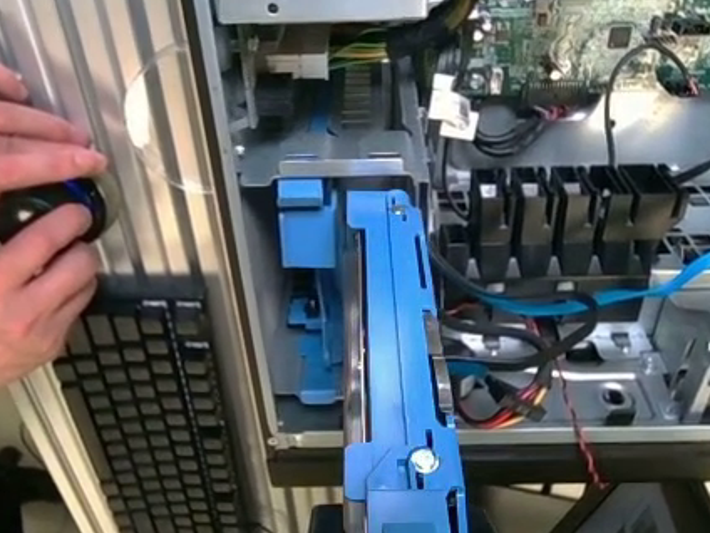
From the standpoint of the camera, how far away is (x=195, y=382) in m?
0.483

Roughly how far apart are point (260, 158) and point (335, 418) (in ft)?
0.420

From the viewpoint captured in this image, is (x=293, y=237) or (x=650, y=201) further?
(x=650, y=201)

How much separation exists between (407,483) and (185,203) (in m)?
0.343

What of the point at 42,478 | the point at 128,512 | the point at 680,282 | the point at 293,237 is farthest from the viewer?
the point at 42,478

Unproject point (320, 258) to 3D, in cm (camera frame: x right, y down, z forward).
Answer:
(-1.4, -0.3, 26.1)

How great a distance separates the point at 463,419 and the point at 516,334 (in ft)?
0.147

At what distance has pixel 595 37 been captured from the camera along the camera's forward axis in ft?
1.129

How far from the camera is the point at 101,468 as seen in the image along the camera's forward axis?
1.815 ft

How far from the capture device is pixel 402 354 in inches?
6.21

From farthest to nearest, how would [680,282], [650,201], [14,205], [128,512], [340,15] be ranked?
[128,512] > [14,205] > [650,201] > [680,282] > [340,15]

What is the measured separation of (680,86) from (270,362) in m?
0.258

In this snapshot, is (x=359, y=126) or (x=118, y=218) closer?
(x=359, y=126)

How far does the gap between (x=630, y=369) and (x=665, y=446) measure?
48 millimetres

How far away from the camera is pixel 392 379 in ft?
0.496

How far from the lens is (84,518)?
25.67 inches

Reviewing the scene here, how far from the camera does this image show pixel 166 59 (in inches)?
14.94

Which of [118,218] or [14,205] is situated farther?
[118,218]

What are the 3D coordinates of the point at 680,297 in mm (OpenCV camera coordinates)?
(170, 16, 342)

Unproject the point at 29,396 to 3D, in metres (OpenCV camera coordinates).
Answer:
(-0.276, 0.110, 0.552)

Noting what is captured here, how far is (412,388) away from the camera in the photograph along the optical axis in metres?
0.149

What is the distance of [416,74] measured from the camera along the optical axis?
1.017 ft

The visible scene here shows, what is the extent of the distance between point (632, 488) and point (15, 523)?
2.106 meters
